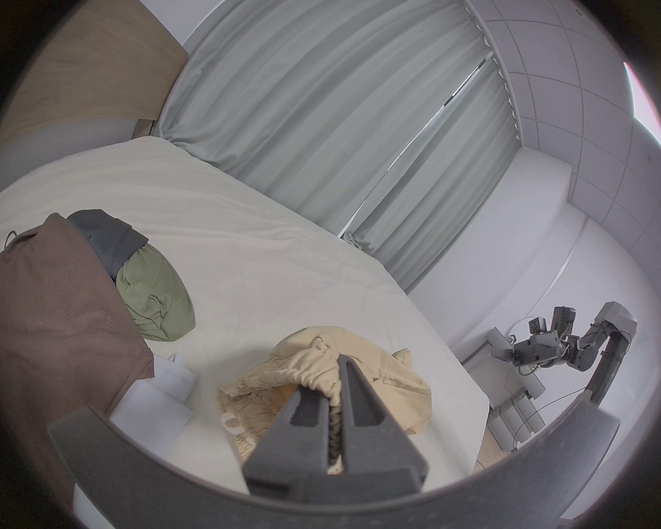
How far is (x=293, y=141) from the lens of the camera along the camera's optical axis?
2.959 feet

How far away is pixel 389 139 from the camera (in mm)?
1046

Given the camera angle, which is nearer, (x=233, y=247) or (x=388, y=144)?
(x=233, y=247)

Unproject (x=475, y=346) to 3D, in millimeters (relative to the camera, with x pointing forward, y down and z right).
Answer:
(1663, 980, 1744)

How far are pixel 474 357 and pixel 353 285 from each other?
7.387ft

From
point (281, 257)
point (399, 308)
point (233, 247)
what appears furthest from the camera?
point (399, 308)

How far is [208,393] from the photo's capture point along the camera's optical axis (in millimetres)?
157

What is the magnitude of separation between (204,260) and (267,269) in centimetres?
15.9

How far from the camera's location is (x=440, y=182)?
138.5 centimetres

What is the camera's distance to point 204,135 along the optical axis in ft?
2.295

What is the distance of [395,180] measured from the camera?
1.233 m

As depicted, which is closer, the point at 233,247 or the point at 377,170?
the point at 233,247

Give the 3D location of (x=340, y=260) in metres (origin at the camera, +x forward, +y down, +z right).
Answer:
(0.919, -0.024, 0.051)

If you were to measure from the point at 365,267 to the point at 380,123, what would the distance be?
965mm

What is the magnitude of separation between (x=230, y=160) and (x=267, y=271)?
32.13 inches

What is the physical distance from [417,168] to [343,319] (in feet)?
4.337

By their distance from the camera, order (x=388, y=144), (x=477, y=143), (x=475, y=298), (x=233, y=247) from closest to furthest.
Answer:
(x=233, y=247) → (x=388, y=144) → (x=477, y=143) → (x=475, y=298)

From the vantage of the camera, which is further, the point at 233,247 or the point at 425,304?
the point at 425,304

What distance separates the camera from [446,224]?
1676mm

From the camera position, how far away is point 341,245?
122.0cm

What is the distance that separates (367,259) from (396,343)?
0.928 m

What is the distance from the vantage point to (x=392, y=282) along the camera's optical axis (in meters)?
1.347

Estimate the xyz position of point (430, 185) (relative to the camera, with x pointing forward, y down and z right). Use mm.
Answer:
(1334, -682, 859)
